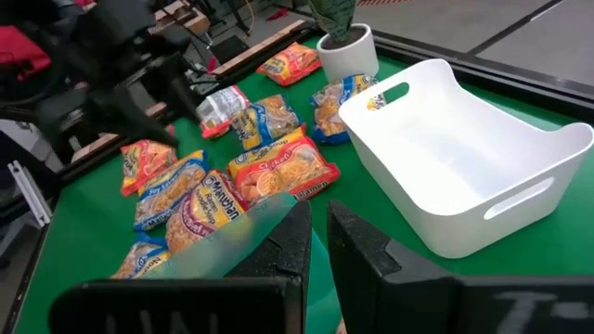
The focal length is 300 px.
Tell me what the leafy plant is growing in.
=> The leafy plant is in a white pot.
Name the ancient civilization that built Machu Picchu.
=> The Inca
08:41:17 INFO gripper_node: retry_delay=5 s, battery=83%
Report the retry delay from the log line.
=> 5 s
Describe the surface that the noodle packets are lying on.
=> They are lying on a flat green surface.
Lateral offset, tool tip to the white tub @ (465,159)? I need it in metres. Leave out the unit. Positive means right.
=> 0.174
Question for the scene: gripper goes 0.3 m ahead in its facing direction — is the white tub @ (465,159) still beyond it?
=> no
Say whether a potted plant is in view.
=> Yes, part of a potted plant is in view.
